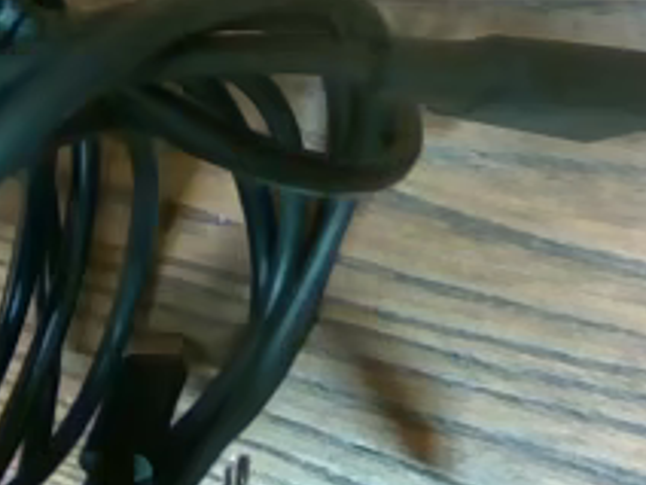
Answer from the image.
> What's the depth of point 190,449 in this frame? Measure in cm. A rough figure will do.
15
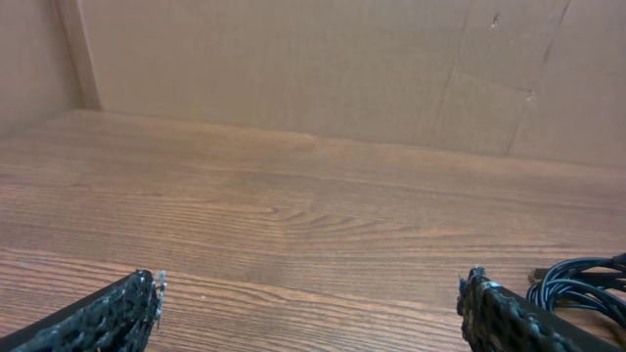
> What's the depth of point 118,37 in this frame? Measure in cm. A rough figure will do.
58
